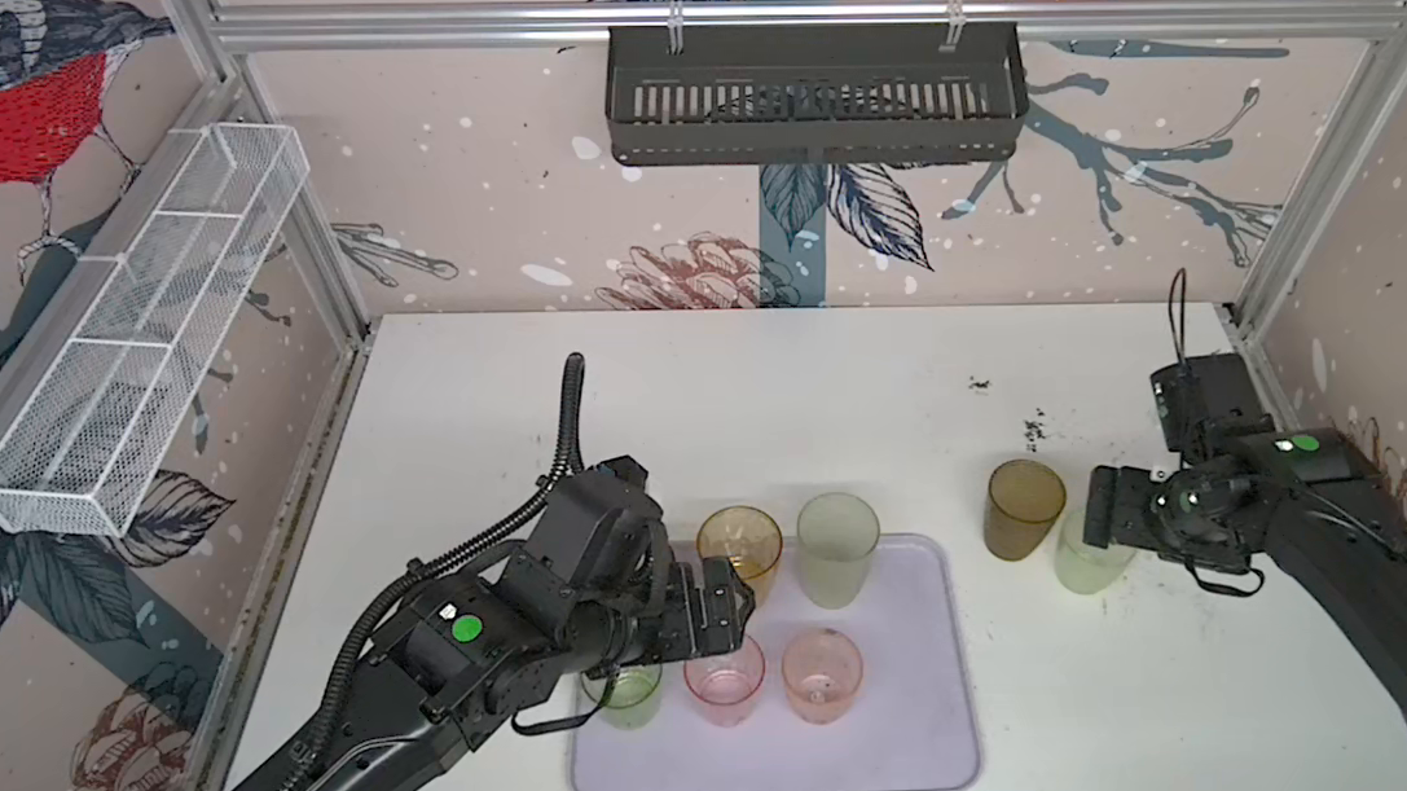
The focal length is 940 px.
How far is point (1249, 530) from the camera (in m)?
0.590
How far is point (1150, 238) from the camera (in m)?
1.190
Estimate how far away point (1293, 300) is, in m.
1.185
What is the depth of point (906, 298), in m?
1.255
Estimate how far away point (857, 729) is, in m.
0.881
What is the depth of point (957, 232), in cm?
119.0
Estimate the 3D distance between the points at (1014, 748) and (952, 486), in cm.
29.9
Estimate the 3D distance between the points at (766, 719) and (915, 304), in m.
0.598
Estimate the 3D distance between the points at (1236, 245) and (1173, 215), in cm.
10.8
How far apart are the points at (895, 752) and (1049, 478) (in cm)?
31.0
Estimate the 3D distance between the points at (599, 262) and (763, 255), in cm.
21.0
